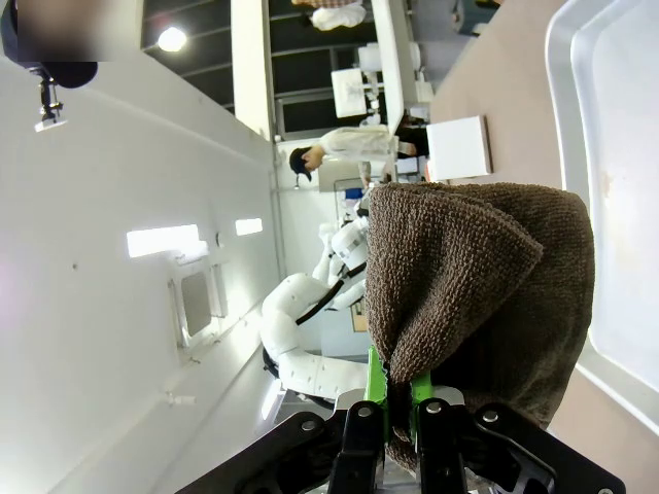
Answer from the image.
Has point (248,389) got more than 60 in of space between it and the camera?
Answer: yes
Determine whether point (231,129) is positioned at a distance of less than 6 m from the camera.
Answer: yes
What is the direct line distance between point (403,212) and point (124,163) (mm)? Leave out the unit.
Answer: 2591
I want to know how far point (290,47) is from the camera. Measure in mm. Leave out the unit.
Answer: 5620
